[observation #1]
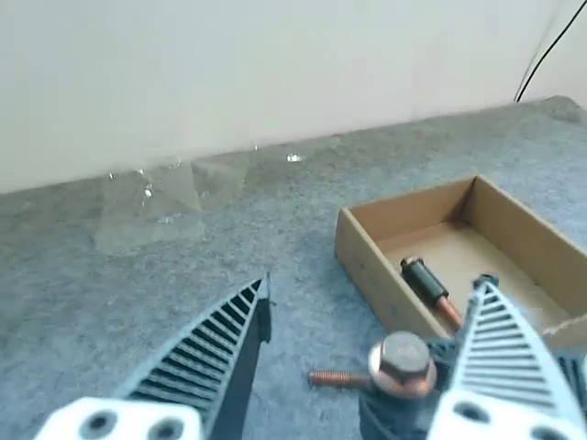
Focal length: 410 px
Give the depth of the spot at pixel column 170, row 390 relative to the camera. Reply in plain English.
The estimated depth of the spot at pixel column 170, row 390 from the camera is 8.3 centimeters.
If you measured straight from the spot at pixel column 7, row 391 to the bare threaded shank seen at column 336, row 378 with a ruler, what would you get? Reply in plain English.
The distance separating the spot at pixel column 7, row 391 and the bare threaded shank seen at column 336, row 378 is roughly 21.4 centimeters.
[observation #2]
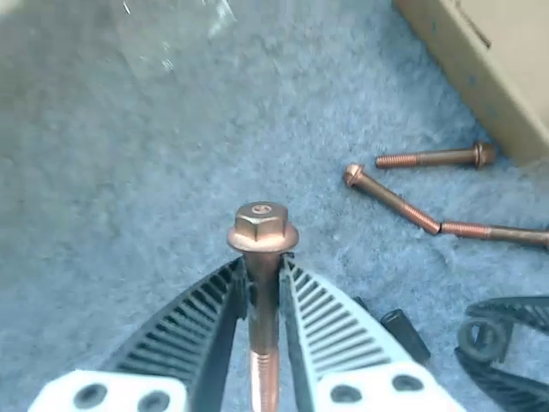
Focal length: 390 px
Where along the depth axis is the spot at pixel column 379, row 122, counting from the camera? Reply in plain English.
The distance between the lens and the spot at pixel column 379, row 122 is 28.1 centimeters.
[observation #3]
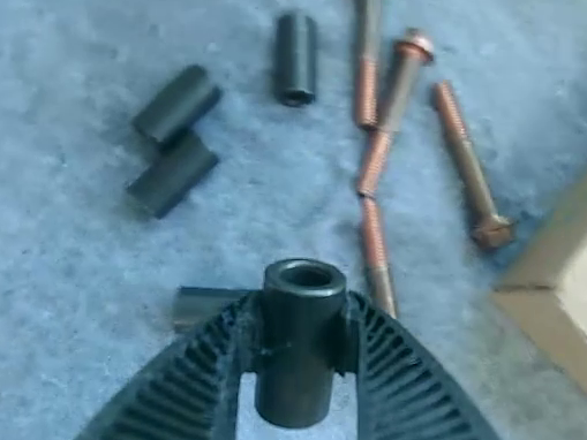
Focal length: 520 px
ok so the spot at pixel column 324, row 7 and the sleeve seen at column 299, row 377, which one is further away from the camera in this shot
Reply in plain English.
Comparing the spot at pixel column 324, row 7 with the sleeve seen at column 299, row 377, the object at greater depth is the spot at pixel column 324, row 7.
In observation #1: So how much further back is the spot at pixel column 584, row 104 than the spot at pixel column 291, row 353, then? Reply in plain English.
With the spot at pixel column 291, row 353 set to zero depth, the spot at pixel column 584, row 104 sits at 43.0 centimeters.
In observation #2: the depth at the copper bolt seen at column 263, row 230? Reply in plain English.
Along the camera's viewing axis, the copper bolt seen at column 263, row 230 is 11.2 centimeters out.
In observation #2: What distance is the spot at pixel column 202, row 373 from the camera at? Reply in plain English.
The spot at pixel column 202, row 373 sits 8.0 centimeters from the camera.
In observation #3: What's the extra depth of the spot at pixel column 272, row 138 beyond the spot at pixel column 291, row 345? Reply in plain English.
The distance from the camera to the spot at pixel column 272, row 138 exceeds that to the spot at pixel column 291, row 345 by 10.4 centimeters.
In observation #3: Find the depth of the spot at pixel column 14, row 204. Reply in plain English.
From the lens, the spot at pixel column 14, row 204 is about 20.8 centimeters away.
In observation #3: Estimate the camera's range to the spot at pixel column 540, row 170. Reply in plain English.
Measured from the camera, the spot at pixel column 540, row 170 is 22.6 centimeters away.
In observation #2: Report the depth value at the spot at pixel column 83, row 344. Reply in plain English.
Seen from the camera, the spot at pixel column 83, row 344 lies at a depth of 31.8 centimeters.
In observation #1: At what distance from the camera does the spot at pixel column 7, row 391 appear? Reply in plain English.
Relative to the camera, the spot at pixel column 7, row 391 sits at a depth of 26.7 centimeters.
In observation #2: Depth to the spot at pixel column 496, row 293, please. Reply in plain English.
The distance between the camera and the spot at pixel column 496, row 293 comes out to 25.8 centimeters.
